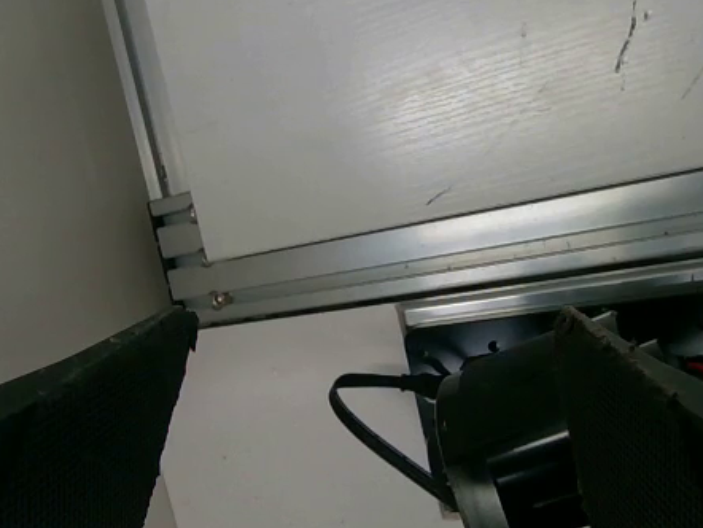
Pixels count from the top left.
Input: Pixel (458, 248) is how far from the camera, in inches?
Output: 13.2
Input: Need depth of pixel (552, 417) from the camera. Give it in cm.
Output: 18.7
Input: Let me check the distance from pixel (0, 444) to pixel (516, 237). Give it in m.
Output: 0.274
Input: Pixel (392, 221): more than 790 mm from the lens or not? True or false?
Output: false
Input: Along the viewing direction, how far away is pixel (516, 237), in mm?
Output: 321
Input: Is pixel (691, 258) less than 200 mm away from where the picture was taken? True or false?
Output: false
